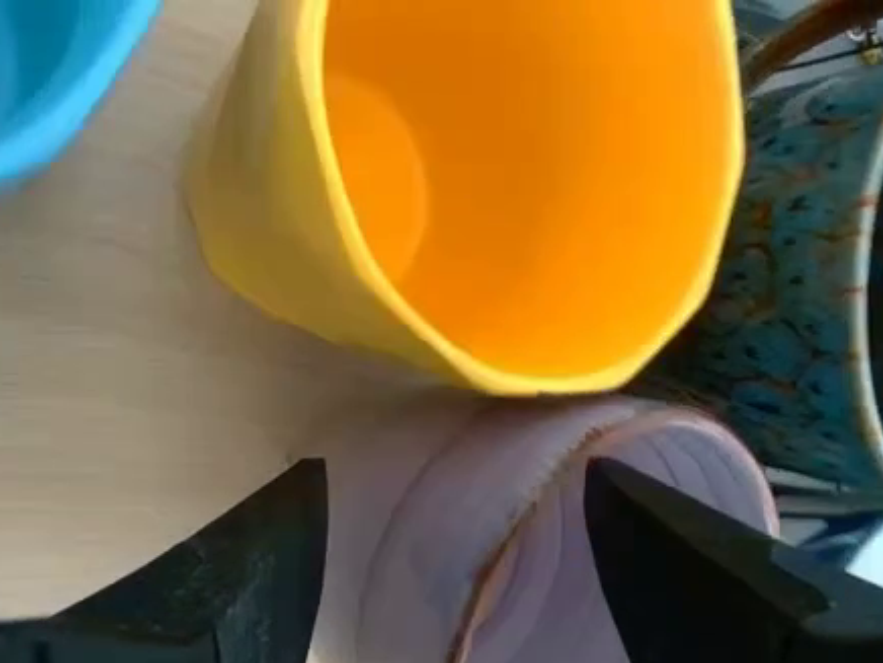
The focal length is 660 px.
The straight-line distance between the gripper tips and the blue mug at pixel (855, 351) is 3.1 inches.
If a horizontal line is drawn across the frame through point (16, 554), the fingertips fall above it.
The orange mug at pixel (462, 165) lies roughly 3.8 inches from the fingertips.
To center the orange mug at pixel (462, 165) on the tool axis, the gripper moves 0.2 inches to the right and 1.8 inches up.
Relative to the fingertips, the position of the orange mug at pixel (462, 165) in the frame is higher.
